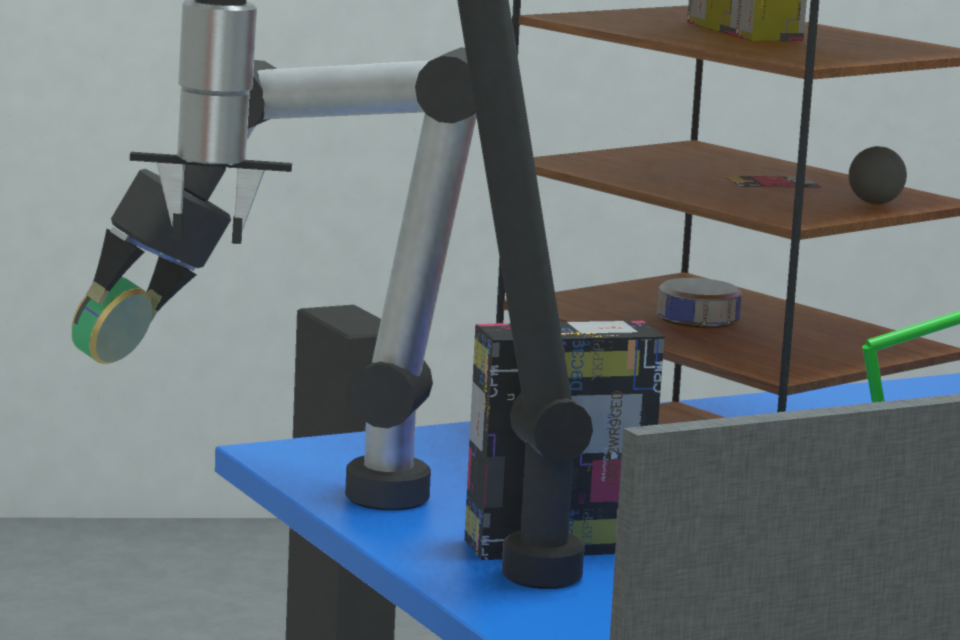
Question: Is the can near (x=699, y=303) at a shallower depth than the spot at pixel (x=794, y=483)?
Answer: no

Question: Depth reading at the ball near (x=877, y=175)? In metres, please. Round it.
Answer: 2.5

Question: For the spot at pixel (x=589, y=244) and the card near (x=769, y=181), how much farther from the camera is the first? In metres, please. Round it.
Answer: 2.7

Question: The spot at pixel (x=19, y=227) from the ball near (x=877, y=175), distance? In metres, please. Round it.
Answer: 3.0

